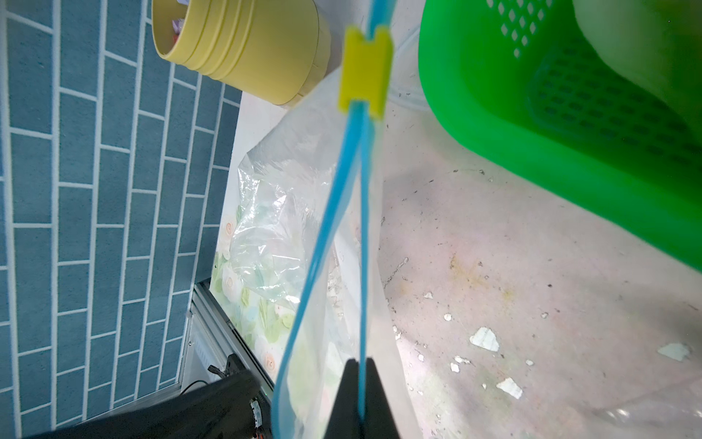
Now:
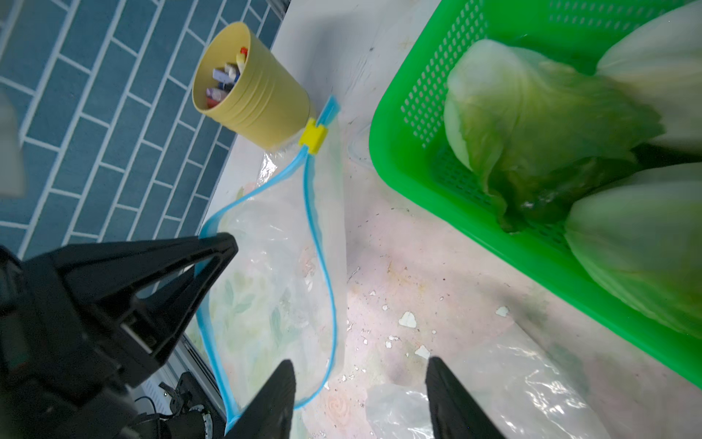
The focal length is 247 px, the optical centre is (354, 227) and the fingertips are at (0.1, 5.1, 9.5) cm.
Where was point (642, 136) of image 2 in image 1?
out of view
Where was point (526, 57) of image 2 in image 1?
out of view
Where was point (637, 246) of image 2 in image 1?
out of view
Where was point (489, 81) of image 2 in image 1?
out of view
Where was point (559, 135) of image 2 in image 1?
out of view
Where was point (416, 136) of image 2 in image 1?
[505, 35]
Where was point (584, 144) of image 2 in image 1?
out of view
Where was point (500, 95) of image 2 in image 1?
out of view
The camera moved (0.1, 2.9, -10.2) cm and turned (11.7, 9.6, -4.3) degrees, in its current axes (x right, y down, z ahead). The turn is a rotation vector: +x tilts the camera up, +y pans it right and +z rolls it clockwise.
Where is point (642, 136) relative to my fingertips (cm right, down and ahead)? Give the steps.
In image 1: out of view, so can't triangulate
Depth: about 16.6 cm
Right of the camera: about 19.4 cm
Down from the camera: about -5.8 cm
Offset = (right, down, depth) - fingertips = (19.4, -5.8, 16.6) - (0.1, 5.1, 9.5) = (19.3, -10.9, 7.1) cm
Would closing now pinch that exact spot? no
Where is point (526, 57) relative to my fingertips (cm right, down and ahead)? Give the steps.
In image 1: out of view, so can't triangulate
Depth: about 20.1 cm
Right of the camera: about 14.0 cm
Down from the camera: about -12.9 cm
Offset = (right, down, depth) - fingertips = (14.0, -12.9, 20.1) - (0.1, 5.1, 9.5) = (13.9, -18.0, 10.6) cm
Would closing now pinch that exact spot? no
